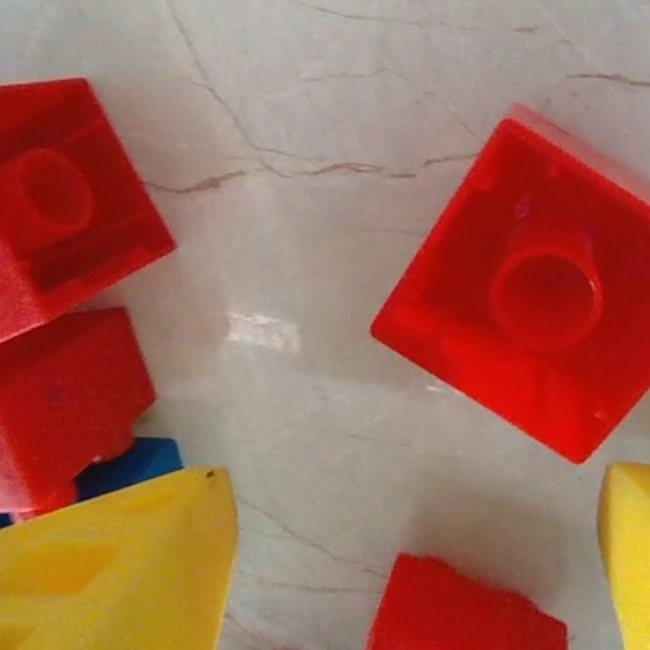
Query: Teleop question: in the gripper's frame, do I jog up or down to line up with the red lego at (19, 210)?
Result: Go up.
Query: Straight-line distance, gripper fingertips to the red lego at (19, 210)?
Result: 67mm, roughly.
